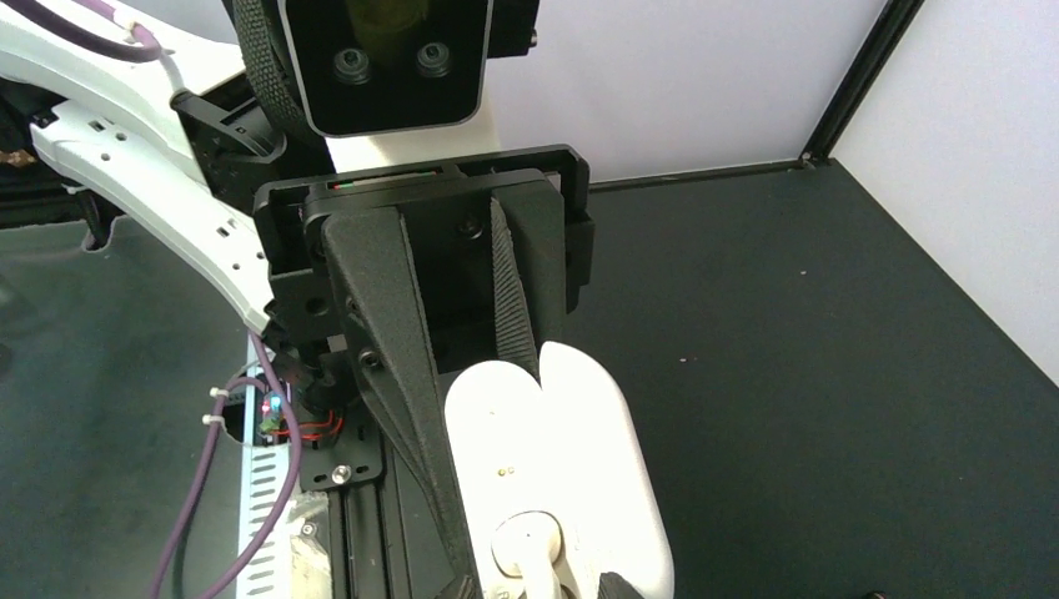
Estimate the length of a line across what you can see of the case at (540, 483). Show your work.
Actual span ≈ 4.0 cm
Edges: (462, 500), (643, 462)
Span in the image = √((643 − 462)² + (500 − 462)²) = 185 px
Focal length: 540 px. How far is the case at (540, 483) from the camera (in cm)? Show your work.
Depth = focal length × actual span ÷ span in the image = 540 × 4.0 ÷ 185 = 11.7 cm
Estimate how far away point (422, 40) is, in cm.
12.8
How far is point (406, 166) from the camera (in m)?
0.165
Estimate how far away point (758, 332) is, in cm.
61.0
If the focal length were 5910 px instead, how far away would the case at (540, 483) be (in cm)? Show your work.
Depth = focal length × actual span ÷ span in the image = 5910 × 4.0 ÷ 185 = 127.8 cm
